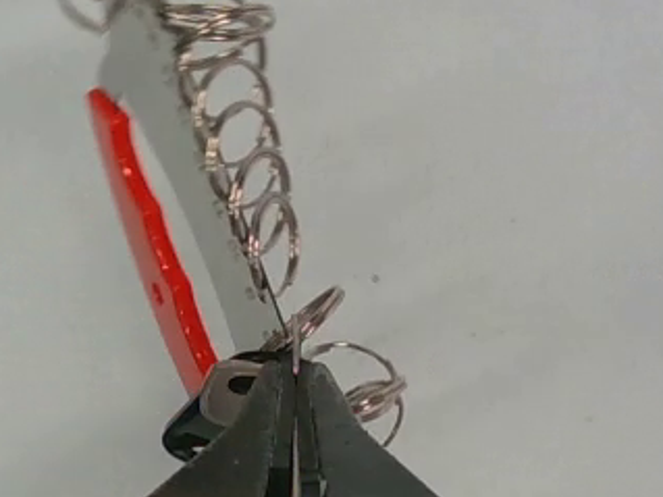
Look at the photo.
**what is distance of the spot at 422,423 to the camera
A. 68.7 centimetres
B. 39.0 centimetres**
B

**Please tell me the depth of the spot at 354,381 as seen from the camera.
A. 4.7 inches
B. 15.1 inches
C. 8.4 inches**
B

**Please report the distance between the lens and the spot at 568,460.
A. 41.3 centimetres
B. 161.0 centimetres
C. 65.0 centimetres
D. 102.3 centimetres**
A

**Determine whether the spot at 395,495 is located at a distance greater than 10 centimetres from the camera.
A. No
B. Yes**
A

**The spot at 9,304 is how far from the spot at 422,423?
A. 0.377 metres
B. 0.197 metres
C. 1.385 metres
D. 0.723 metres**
B

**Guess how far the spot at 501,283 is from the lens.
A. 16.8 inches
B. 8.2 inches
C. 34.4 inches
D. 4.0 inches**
A

